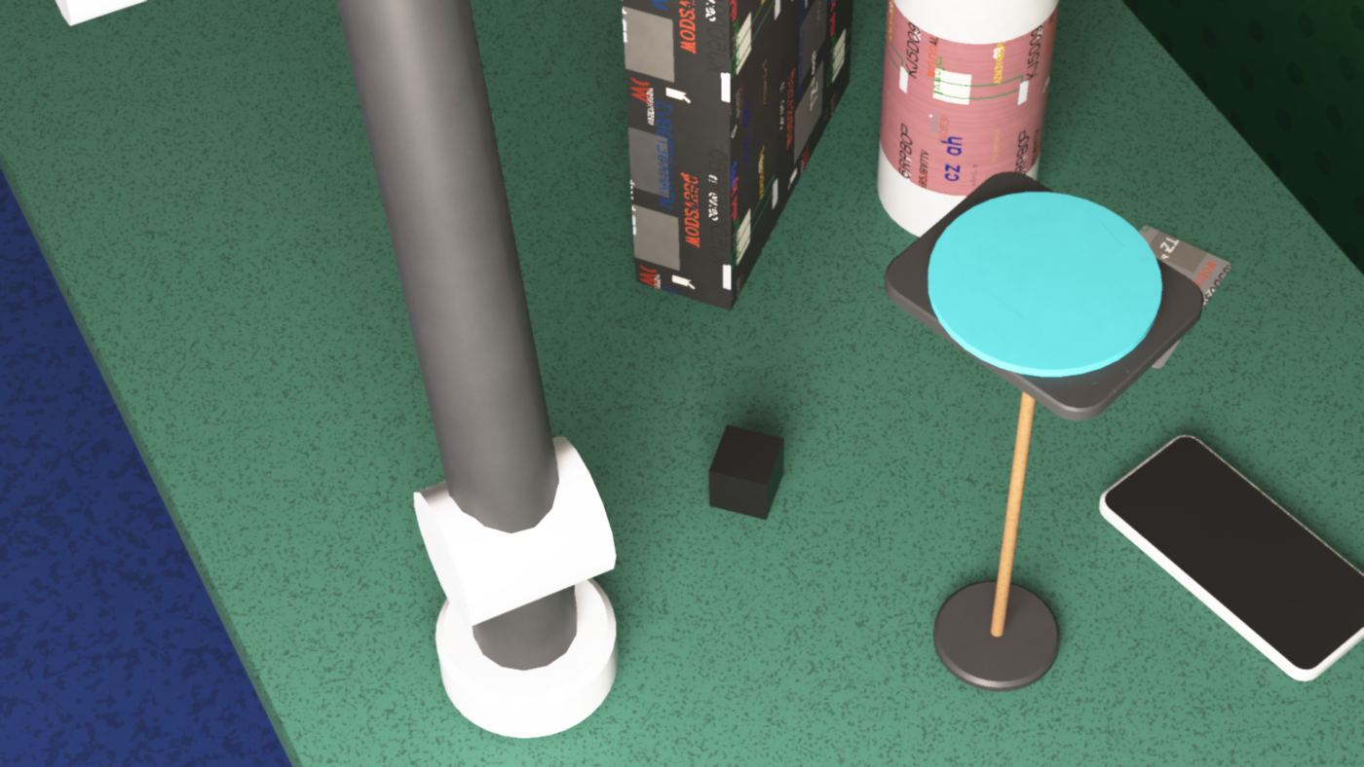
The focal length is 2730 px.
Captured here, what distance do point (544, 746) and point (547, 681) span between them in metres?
0.038

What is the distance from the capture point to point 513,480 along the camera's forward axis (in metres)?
1.192

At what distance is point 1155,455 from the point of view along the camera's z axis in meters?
1.396

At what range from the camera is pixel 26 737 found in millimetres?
2342

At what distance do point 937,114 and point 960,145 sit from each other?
2.4 centimetres

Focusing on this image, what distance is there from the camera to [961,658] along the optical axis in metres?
1.323

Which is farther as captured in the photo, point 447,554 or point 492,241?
point 447,554

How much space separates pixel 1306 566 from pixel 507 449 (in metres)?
0.426

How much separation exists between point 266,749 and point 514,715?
108.7 cm

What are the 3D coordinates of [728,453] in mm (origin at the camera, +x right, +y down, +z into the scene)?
(23, 35, 1374)

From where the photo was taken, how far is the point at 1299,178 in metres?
2.083

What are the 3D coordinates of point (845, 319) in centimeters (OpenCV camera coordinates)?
(8.8, -3.4, 146.5)

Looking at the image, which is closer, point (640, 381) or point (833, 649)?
point (833, 649)

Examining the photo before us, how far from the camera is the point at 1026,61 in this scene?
4.575 feet

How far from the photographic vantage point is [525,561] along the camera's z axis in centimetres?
121.4

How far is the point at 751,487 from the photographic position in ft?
4.483

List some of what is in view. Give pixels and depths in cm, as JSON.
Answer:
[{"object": "coaster", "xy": [1044, 283], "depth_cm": 112.0}]

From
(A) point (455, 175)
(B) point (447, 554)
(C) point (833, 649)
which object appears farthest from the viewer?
(C) point (833, 649)
